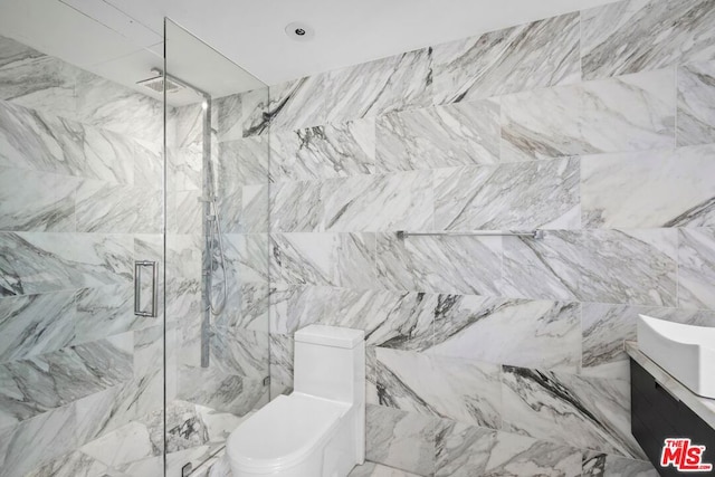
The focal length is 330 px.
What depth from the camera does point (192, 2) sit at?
156 cm

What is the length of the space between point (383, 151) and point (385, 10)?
0.69m

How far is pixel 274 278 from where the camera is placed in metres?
2.30

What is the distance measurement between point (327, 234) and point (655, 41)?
1.86 m

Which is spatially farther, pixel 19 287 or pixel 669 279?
pixel 19 287

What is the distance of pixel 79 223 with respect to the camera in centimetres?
205

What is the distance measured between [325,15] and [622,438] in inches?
96.1

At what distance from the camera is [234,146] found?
2137mm

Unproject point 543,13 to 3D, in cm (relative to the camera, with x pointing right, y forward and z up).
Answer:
(91, 161, 110)

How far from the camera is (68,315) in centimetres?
197

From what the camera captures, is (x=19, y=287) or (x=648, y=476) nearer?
(x=648, y=476)

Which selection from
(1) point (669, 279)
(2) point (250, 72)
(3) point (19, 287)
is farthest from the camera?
(2) point (250, 72)

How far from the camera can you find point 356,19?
1666mm

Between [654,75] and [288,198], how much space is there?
2.01 metres

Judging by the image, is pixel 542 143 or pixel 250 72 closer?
pixel 542 143

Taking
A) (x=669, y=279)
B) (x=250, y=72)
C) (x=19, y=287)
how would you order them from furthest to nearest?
1. (x=250, y=72)
2. (x=19, y=287)
3. (x=669, y=279)

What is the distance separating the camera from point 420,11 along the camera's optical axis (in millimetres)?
1612

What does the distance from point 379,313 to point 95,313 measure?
5.95 feet

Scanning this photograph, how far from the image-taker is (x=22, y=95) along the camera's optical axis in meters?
1.78

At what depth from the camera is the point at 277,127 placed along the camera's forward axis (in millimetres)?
2303

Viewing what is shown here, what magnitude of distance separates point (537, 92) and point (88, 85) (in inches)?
105

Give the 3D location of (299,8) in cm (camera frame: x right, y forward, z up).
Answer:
(-28, 159, 111)

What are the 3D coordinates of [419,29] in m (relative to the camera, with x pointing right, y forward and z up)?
(0.33, 1.74, 1.10)
